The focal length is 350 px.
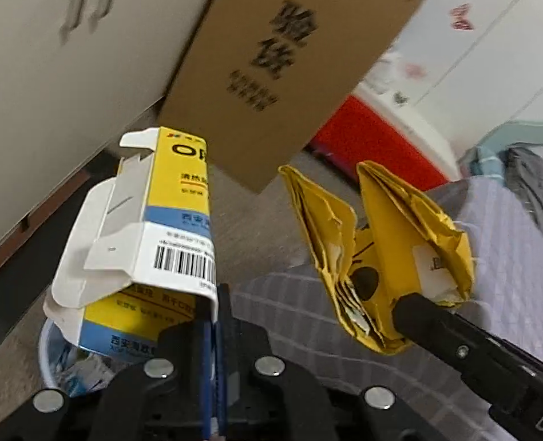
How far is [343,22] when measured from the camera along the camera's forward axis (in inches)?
29.95

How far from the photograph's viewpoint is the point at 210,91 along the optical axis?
3.247 feet

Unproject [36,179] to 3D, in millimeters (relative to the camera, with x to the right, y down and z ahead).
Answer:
(-485, -85, 612)

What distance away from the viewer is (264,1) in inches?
30.17

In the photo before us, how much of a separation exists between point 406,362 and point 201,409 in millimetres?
242

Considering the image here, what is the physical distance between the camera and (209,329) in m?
0.09

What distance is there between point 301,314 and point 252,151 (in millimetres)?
788

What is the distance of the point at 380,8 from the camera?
0.71 metres

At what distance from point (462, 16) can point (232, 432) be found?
65.83 inches

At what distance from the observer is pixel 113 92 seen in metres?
0.70

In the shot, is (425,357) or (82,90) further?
(82,90)

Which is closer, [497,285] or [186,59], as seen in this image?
[497,285]

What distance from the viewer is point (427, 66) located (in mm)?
1377

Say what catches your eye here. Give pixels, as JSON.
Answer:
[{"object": "yellow bag", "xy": [383, 250]}, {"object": "pale blue trash bin", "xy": [68, 364]}]

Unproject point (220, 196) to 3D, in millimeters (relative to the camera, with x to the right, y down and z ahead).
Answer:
(-164, -77, 1115)

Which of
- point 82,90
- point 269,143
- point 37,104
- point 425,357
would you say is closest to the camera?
point 425,357

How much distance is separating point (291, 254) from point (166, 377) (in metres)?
1.09

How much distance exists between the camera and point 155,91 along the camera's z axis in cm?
97.6
